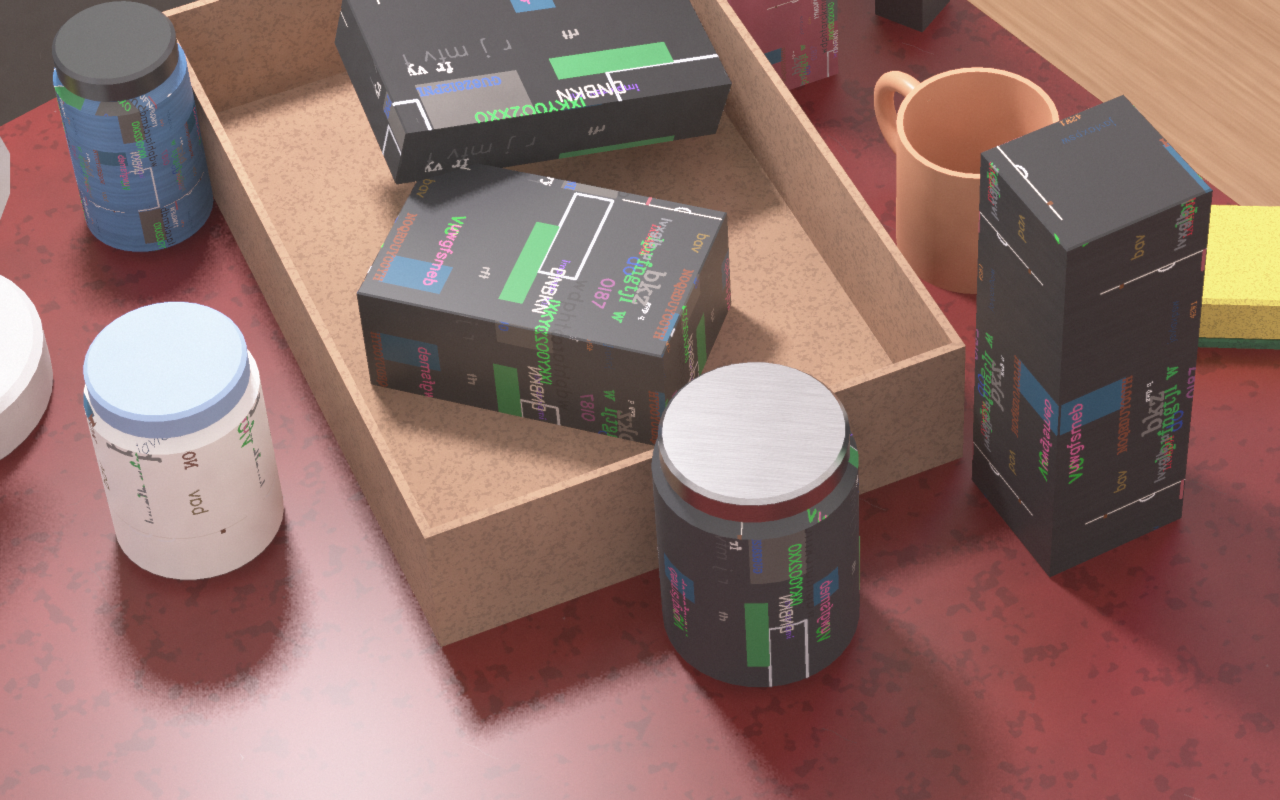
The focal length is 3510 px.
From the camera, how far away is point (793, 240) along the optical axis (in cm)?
172.5

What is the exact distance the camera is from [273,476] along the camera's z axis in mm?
1593

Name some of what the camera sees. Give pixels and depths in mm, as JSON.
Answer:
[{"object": "box", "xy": [1087, 331], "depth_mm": 1465}]

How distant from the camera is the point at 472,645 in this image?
1.567 m

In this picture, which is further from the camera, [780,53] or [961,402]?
[780,53]

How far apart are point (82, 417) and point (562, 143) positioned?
264 millimetres

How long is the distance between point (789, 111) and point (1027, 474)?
9.45 inches

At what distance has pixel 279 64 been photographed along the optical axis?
5.917 feet

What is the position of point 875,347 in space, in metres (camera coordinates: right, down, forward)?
(0.112, -0.025, 1.673)

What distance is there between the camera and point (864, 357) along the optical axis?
166.9 centimetres

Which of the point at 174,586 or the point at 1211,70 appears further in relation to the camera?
the point at 1211,70

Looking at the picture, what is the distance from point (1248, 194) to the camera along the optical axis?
8.759 feet

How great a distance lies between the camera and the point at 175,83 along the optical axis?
1683mm

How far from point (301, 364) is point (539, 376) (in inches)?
4.99

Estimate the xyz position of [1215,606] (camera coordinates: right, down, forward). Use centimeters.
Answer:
(25.6, 9.2, 156.0)

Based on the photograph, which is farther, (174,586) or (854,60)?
(854,60)

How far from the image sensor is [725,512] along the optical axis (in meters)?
1.457

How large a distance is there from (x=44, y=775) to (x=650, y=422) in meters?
0.320
